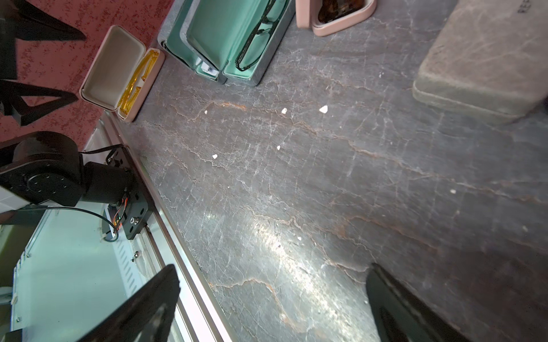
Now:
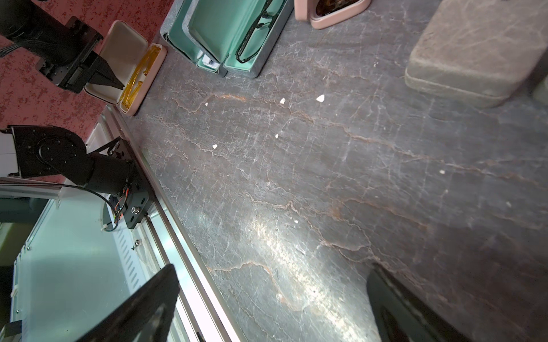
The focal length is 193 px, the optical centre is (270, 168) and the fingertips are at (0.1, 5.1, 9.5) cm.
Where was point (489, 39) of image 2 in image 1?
[505, 55]
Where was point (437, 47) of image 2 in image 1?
[448, 61]
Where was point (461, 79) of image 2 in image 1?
[474, 96]
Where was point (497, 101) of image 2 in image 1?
[512, 119]
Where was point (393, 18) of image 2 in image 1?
[399, 26]
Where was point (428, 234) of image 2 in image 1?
[438, 258]
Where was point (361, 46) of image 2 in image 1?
[365, 55]
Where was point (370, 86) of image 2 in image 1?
[375, 98]
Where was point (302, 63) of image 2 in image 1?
[304, 72]
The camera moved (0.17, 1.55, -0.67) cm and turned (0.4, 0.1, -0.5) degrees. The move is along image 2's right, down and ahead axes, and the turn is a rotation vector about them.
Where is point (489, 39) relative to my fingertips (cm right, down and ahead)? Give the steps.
Match in image 1: (505, 55)
Lens distortion: small, but non-square pixels can throw off triangulation
Estimated depth ≈ 12.6 cm
Right of the camera ≈ 14.5 cm
Down from the camera ≈ -7.9 cm
From the fingertips = (right, down, depth) - fingertips = (14.5, -7.9, 12.6) - (0.1, 5.1, 9.5) = (14.4, -13.0, 3.1) cm
Between the fingers? no
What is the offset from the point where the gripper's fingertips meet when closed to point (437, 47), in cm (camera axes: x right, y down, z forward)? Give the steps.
Match in image 1: (448, 61)
Lens distortion: small
Without the rotation = (448, 61) rotated by (-0.4, -0.1, 0.5) degrees = (448, 64)
Parallax in y = 64 - 47 = 17 px
Pixels from centre = 64 - 168 = -104 px
Depth = (focal length * move down - pixels from centre * move ahead) / parallax = (193 * 1.55 - (-104) * (-0.67)) / 17 = (299.15 - 69.68) / 17 = 229.47 / 17 = 13.5 cm
Right of the camera ≈ 11.8 cm
Down from the camera ≈ -7.9 cm
From the fingertips = (right, down, depth) - fingertips = (11.8, -7.9, 13.5) - (0.1, 5.1, 9.5) = (11.7, -13.0, 4.0) cm
Between the fingers? no
